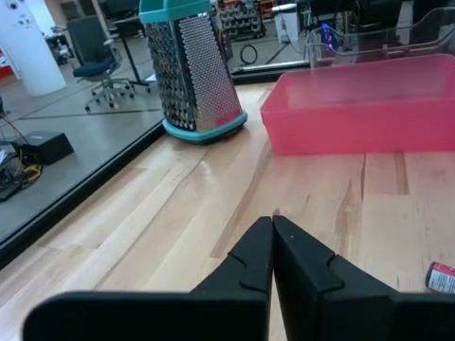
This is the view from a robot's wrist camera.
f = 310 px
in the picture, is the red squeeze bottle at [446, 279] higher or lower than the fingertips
lower
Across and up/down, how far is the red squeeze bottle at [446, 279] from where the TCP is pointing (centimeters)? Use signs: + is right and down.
(12.5, 8.1)
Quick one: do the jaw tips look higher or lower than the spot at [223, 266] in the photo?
higher
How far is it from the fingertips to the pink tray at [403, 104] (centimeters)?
29.3
